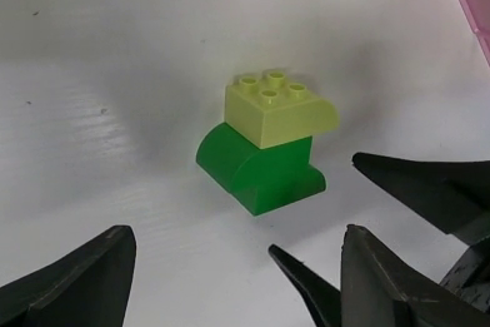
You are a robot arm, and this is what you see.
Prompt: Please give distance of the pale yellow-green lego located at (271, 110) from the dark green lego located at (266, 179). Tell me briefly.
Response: 1.4 inches

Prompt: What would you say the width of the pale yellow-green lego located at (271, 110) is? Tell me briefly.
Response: Looks like 1.8 inches.

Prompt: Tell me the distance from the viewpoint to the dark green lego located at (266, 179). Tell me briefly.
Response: The dark green lego located at (266, 179) sits about 9.4 inches away.

